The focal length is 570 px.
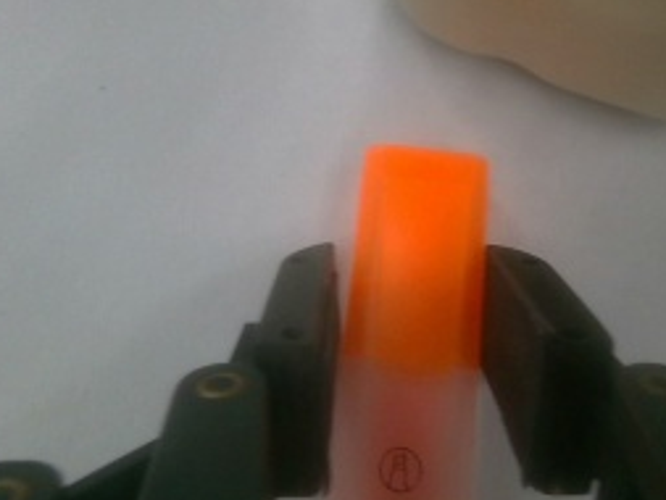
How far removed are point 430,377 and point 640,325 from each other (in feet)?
0.175

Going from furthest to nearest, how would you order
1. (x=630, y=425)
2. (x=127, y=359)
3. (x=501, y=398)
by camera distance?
1. (x=127, y=359)
2. (x=501, y=398)
3. (x=630, y=425)

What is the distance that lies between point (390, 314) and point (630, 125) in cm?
7.4

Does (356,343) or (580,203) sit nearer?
(356,343)

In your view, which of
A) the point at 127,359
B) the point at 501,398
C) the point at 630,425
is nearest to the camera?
the point at 630,425

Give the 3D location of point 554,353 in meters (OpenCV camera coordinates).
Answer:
(0.027, 0.013, 0.069)

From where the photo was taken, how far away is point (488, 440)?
0.106m

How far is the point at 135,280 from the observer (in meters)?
0.113

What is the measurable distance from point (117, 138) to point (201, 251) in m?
0.030

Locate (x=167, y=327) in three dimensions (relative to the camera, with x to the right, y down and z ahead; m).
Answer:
(-0.032, 0.015, 0.111)

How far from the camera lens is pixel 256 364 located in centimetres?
7.2

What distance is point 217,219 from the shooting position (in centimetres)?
11.5

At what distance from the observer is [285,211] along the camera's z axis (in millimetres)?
116

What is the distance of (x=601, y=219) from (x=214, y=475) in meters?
0.094

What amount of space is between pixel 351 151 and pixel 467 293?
45 mm

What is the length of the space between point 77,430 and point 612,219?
112 millimetres

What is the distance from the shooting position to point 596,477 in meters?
0.072

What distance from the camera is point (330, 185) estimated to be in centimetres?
11.7

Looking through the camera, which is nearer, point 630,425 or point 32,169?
point 630,425

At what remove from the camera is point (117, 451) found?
106 mm

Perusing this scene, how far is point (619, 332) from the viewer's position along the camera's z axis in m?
0.110

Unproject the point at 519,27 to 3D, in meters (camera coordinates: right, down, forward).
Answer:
(0.033, -0.039, 0.099)

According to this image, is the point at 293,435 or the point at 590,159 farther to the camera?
the point at 590,159
